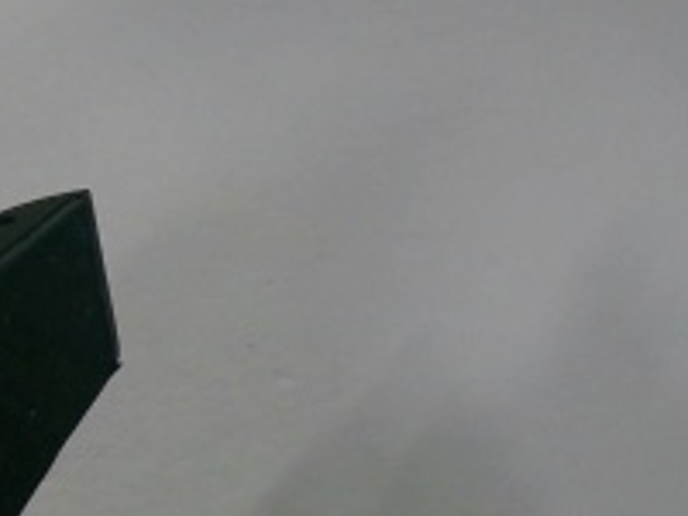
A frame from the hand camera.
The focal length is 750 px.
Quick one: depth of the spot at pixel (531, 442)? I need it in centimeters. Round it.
approx. 14 cm
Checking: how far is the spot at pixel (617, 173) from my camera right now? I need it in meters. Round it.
approx. 0.17 m
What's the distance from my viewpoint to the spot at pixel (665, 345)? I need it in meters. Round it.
approx. 0.14 m
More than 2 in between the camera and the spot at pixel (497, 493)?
yes
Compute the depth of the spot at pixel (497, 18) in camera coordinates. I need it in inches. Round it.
approx. 8 in
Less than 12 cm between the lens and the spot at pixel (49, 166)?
no
